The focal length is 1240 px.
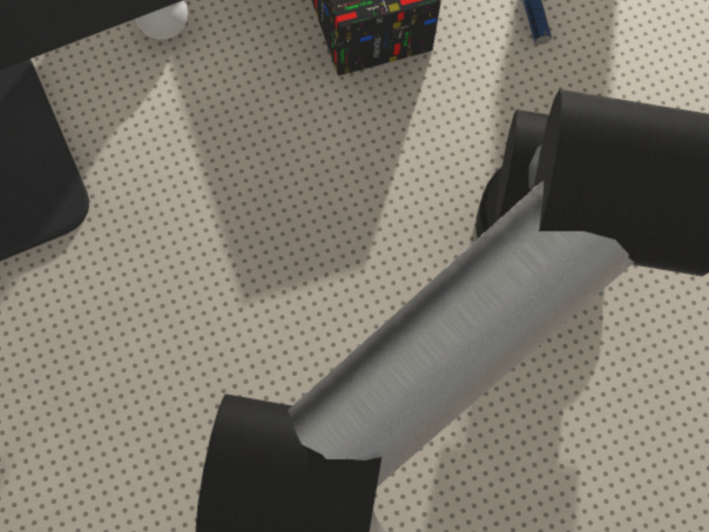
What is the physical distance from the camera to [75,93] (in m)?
0.956

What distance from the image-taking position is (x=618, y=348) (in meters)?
0.897

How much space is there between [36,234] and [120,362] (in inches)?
4.52

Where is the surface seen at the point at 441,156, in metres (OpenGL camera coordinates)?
(0.067, 0.083, -0.946)

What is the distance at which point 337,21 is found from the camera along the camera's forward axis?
35.50 inches

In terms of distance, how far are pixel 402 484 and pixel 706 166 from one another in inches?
15.15

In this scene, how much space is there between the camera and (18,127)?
0.934m

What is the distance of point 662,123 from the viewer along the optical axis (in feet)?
1.843

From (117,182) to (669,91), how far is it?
43.3 centimetres

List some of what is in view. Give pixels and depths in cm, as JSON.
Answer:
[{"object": "battery", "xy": [535, 13], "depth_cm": 97.6}]

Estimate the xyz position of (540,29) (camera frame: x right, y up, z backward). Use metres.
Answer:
(0.145, 0.185, -0.971)

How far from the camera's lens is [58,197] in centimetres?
91.5

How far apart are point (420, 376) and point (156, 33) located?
0.474 meters

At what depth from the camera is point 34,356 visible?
0.883m

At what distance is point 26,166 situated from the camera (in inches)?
36.33
